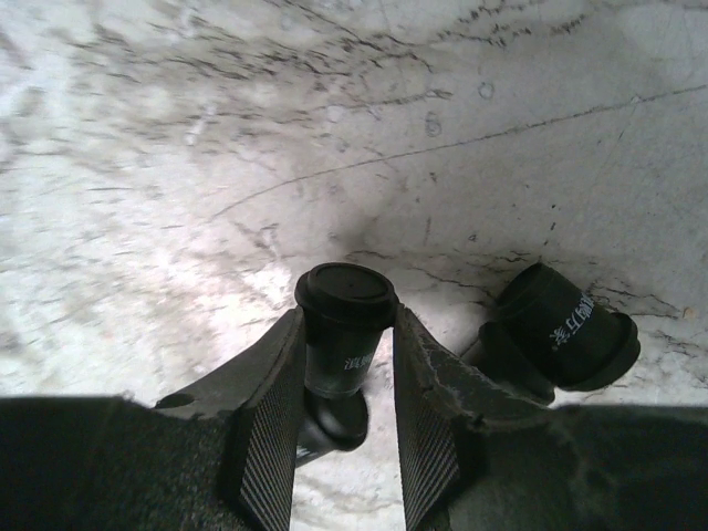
Q: What distance separates the surface at 277,188 from the camera?
1: 335 mm
2: 44 mm
3: 171 mm
4: 87 mm
A: 3
Q: Guess how far the surface at 402,61 is from the lens.
1: 155 mm
2: 318 mm
A: 1
Q: How far from the camera would you say the surface at 176,349 is?
1: 194 mm
2: 309 mm
A: 1
